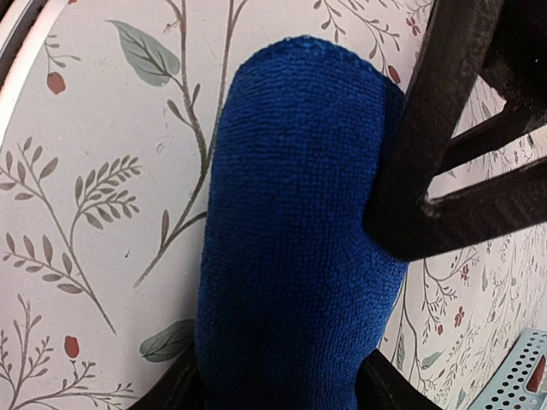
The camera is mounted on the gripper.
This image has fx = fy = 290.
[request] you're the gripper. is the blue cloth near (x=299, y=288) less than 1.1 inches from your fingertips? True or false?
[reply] False
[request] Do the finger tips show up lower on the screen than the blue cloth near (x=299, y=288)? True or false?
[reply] True
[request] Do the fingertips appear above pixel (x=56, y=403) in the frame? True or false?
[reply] True
